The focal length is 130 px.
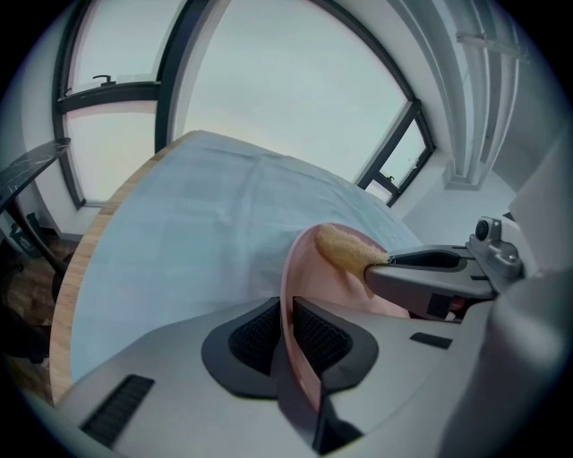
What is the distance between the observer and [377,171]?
44.19 inches

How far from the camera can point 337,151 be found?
97.8 centimetres

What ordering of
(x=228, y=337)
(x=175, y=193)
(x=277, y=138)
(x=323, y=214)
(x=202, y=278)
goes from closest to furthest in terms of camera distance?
(x=228, y=337), (x=202, y=278), (x=175, y=193), (x=323, y=214), (x=277, y=138)

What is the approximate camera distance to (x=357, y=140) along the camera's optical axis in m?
0.936

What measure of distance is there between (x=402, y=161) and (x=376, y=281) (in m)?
1.828

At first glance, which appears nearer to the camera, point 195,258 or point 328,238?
point 195,258

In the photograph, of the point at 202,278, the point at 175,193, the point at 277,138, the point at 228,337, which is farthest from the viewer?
the point at 277,138

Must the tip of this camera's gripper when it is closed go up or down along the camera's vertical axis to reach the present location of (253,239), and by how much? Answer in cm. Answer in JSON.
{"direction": "up", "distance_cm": 4.3}

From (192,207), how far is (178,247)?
0.062 metres

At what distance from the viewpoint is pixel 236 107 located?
0.596 metres

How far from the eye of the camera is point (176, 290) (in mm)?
82

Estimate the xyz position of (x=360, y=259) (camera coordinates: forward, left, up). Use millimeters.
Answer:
(120, -72, -29)

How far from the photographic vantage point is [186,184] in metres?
0.168

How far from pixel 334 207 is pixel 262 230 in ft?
0.761

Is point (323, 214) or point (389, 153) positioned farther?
point (389, 153)

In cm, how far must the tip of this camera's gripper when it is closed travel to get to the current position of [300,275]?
3.4

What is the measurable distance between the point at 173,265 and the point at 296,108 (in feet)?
3.293

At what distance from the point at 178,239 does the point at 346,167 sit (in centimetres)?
133.6

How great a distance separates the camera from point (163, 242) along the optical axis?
0.100 m

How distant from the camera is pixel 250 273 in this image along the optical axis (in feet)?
0.400

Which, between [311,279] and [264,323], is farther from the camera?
[311,279]

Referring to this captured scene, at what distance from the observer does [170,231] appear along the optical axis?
0.367 ft

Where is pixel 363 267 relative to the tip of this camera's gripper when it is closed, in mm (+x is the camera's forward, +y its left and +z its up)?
(7, -67, 18)

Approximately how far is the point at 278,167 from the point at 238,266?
13.39 inches

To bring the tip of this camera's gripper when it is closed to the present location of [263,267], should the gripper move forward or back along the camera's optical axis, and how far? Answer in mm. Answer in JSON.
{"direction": "forward", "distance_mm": 22}

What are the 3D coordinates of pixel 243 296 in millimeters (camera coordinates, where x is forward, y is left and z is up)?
(104, 36, -56)

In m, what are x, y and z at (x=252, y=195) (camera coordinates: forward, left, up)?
(0.217, 0.057, 0.057)
